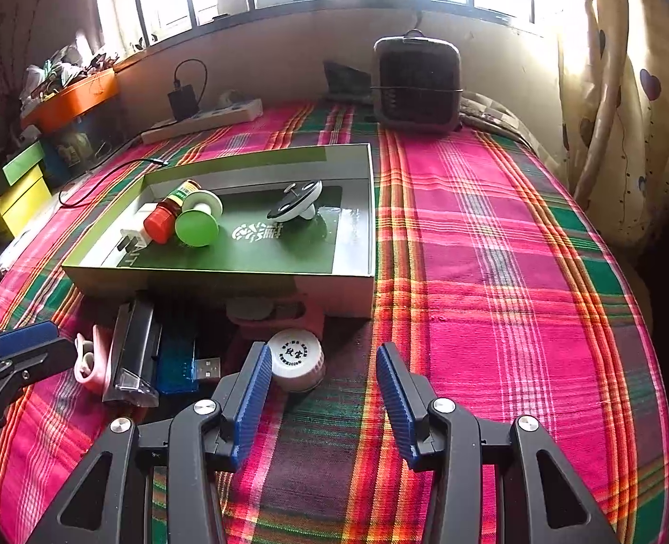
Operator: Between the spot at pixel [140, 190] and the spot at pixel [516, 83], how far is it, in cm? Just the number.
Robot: 65.0
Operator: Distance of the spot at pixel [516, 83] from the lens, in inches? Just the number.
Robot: 15.8
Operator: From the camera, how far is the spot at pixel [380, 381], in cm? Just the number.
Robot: 10.7
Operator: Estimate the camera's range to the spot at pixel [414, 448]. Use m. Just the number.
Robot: 0.066
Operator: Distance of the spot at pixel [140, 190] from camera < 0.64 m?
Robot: yes
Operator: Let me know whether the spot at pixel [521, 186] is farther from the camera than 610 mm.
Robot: no
